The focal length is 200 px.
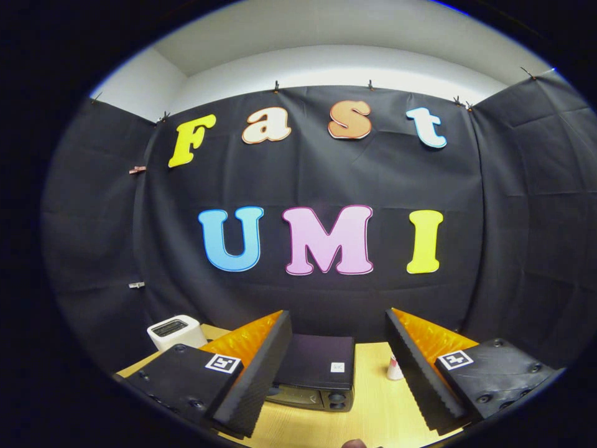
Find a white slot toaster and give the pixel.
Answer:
[175, 332]

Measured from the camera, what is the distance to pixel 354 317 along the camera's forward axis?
2.630ft

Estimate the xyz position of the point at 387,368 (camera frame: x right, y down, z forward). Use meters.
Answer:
(0.260, 0.539, 0.447)

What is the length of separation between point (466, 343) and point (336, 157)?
0.880 metres

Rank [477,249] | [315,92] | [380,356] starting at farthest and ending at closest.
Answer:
[315,92] → [477,249] → [380,356]

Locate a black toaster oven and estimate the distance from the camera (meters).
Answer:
(316, 376), 0.300 meters

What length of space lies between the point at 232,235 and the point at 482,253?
4.031 ft

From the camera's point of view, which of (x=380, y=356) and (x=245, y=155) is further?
(x=245, y=155)

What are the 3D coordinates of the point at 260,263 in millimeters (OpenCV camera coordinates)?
(-172, 198, 886)

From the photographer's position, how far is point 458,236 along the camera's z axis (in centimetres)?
72.9

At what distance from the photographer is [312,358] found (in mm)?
372

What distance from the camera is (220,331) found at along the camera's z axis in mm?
818

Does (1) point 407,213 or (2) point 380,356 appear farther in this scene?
(1) point 407,213

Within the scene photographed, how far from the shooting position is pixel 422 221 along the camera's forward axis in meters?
0.765

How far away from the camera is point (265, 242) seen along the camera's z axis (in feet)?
2.901

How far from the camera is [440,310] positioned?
0.727 m

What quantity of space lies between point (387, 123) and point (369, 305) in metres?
0.984

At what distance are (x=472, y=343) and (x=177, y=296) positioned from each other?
4.118 feet

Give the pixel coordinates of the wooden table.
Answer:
(366, 417)

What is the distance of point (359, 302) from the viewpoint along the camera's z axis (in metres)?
0.802
